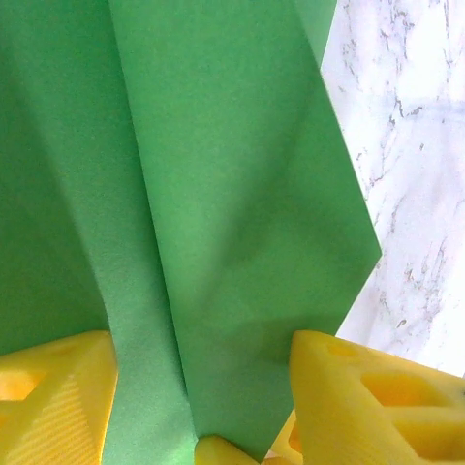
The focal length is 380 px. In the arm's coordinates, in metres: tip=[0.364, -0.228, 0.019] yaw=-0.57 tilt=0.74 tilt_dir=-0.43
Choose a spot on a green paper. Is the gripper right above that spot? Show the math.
Green paper: pixel (269, 252)
Going straight down, the gripper lands at: (190, 341)
Error right in the picture ≈ 0.011 m
Error up in the picture ≈ 0.027 m
Picture right, in the arm's axes = (cos(yaw), sin(yaw)) = (cos(-0.57), sin(-0.57)) = (0.842, -0.540)
Picture up, in the arm's axes = (-sin(yaw), cos(yaw)) = (0.540, 0.842)
Move = error right × picture right + error up × picture up = 0.011 × (0.842, -0.540) + 0.027 × (0.540, 0.842) = (0.024, 0.017) m
Target = tip + move = (0.364, -0.228) + (0.024, 0.017) = (0.388, -0.211) m
Distance to move = √(0.024² + 0.017²) = 0.029 m
Lined up (within 0.02 m)? 0.029 ≥ 0.02, so no
